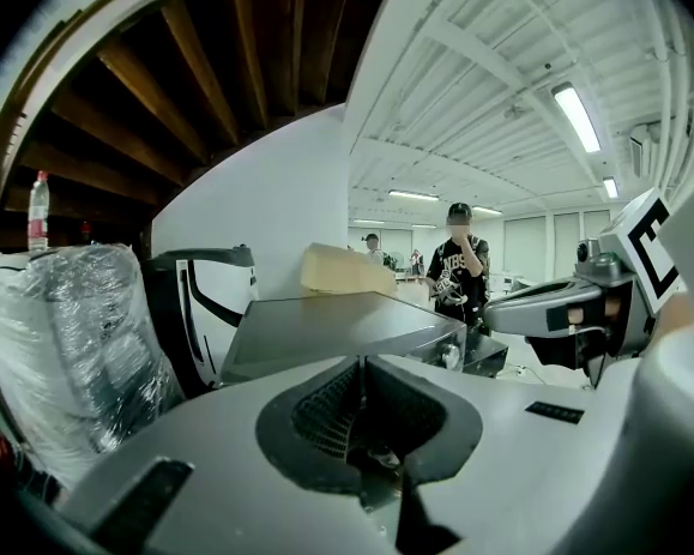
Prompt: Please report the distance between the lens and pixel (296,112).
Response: around 1151 mm

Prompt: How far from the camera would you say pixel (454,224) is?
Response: around 1021 mm

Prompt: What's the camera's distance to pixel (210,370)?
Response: around 851 mm

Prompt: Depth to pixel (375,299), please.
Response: around 763 mm

